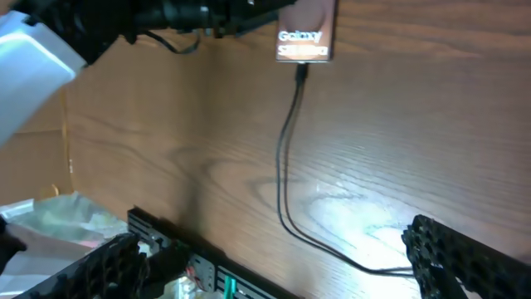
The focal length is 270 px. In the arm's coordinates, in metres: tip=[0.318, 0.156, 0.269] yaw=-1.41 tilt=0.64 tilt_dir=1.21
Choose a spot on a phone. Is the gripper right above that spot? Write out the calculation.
Phone: pixel (305, 30)
Spot straight below the gripper: (389, 154)
Error right in the image ~ -0.097 m
Error up in the image ~ 0.150 m
Image right, in the arm's axes = (cos(yaw), sin(yaw)) = (cos(-1.41), sin(-1.41)) = (0.160, -0.987)
Image up, in the arm's axes = (-sin(yaw), cos(yaw)) = (0.987, 0.160)
Move = error right * image right + error up * image up = -0.097 * (0.160, -0.987) + 0.150 * (0.987, 0.160) = (0.133, 0.120) m
Target = tip + move = (0.318, 0.156) + (0.133, 0.120) = (0.451, 0.276) m
Length of the move = sqrt(0.133**2 + 0.120**2) = 0.179 m
Lined up (within 0.02 m)? 0.179 >= 0.02, so no
